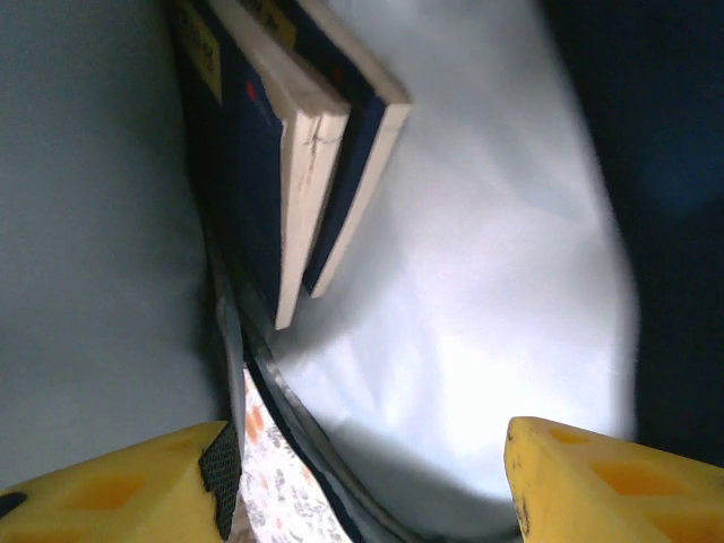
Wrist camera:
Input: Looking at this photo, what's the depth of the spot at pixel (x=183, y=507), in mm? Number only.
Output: 68
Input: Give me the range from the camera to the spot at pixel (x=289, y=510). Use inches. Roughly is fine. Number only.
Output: 18
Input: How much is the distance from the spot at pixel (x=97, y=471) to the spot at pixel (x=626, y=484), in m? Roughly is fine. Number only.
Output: 0.08
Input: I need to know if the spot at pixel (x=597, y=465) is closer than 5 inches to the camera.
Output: yes
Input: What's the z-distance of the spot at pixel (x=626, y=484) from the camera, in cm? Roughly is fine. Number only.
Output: 7
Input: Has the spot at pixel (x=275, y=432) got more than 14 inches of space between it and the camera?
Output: yes
